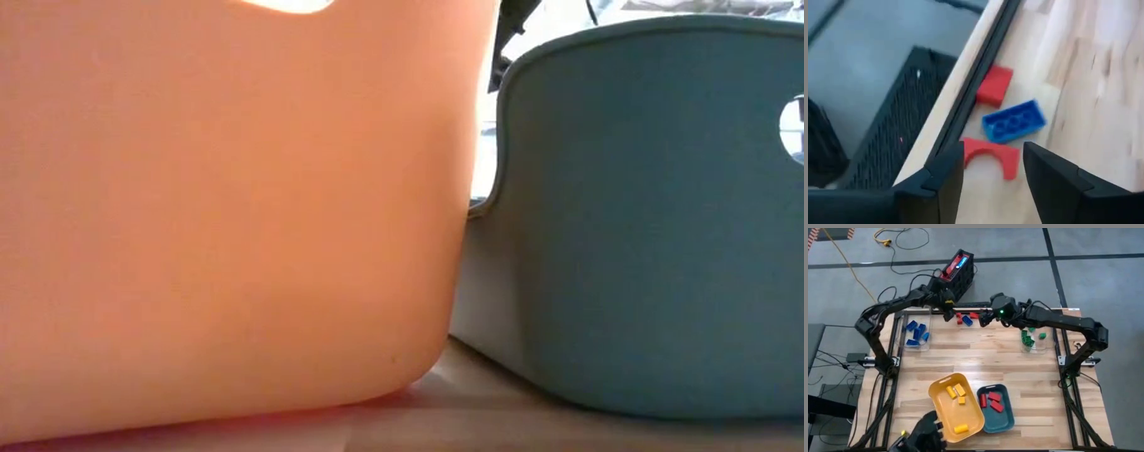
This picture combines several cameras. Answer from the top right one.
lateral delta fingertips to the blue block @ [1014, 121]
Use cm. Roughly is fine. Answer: 3 cm right.
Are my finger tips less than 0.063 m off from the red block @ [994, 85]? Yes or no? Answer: No.
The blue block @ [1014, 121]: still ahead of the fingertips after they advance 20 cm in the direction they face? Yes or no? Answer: No.
